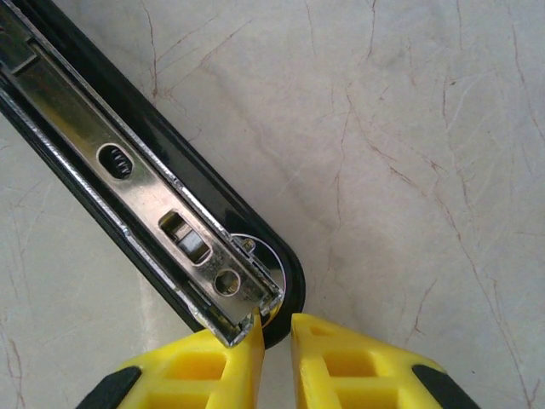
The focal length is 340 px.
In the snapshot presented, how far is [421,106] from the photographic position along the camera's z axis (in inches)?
3.93

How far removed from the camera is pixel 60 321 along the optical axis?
109mm

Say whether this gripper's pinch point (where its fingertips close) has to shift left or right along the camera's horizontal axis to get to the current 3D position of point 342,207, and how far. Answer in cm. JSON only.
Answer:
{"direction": "right", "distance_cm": 2.1}

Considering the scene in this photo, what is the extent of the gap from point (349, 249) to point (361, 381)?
48mm

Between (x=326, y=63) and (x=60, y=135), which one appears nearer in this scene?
(x=60, y=135)

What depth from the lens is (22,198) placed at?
4.31 inches

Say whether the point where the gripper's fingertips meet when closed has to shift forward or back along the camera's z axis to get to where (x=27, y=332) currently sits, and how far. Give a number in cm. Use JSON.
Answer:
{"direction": "forward", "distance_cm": 1.8}

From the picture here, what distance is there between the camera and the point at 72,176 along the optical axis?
2.80 inches

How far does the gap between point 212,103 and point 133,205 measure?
0.161ft

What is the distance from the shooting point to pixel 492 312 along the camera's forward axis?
0.326ft

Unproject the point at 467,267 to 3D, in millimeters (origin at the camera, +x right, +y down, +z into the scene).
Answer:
(60, 19, 100)

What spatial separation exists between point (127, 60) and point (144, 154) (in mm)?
52

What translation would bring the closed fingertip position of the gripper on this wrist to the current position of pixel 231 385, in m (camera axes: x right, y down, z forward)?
(-0.008, -0.004, -0.035)

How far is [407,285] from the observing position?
0.101m

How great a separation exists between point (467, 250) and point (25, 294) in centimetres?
14.2

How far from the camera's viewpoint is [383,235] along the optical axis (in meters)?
0.101

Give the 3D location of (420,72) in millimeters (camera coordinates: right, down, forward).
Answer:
(45, -40, 100)

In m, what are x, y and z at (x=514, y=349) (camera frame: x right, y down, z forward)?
(0.074, 0.043, 0.099)

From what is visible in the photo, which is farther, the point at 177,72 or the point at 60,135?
the point at 177,72

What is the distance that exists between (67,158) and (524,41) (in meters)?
0.126

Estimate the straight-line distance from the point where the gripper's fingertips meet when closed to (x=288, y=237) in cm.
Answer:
2.8

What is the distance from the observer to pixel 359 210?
0.333ft

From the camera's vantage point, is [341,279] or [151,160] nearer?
[151,160]

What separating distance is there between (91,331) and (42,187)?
0.050 metres

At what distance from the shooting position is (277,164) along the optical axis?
0.103m
